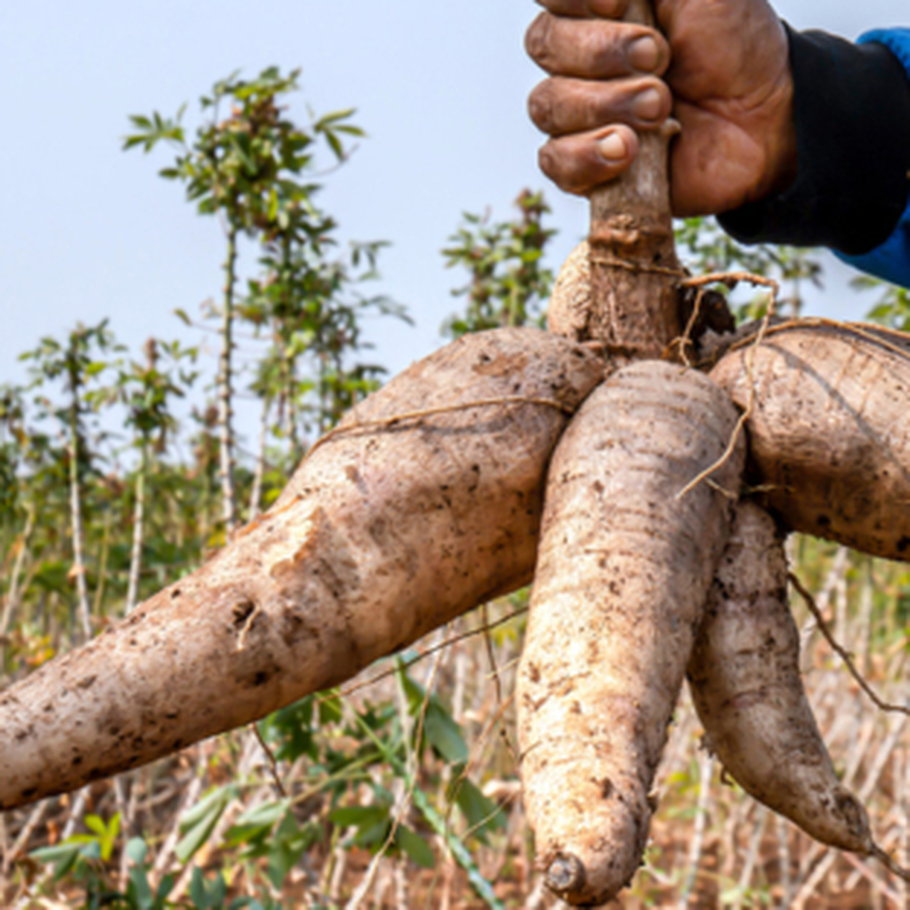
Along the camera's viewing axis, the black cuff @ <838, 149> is 74.5 cm out.
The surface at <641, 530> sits 68.3 cm from the camera.
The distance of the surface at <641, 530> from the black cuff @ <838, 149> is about 17.6 cm.
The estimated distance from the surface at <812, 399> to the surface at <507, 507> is 12.7 cm.
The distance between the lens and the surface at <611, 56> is 70.6 cm.
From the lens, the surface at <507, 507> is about 73.2 cm away.
